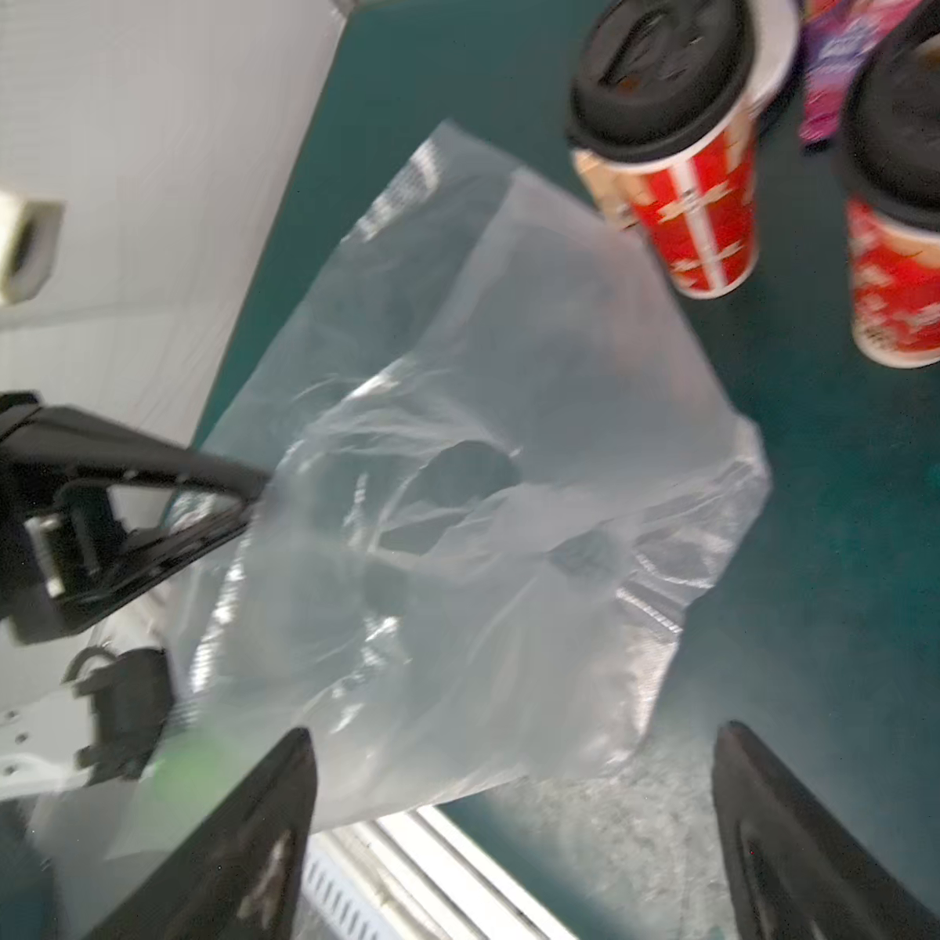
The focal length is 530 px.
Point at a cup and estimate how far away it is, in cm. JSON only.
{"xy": [660, 103], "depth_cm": 23.2}
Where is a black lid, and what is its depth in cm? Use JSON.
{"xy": [666, 56], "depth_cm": 23.6}
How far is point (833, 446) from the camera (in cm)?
33.5
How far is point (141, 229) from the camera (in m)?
0.612
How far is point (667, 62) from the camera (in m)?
0.236
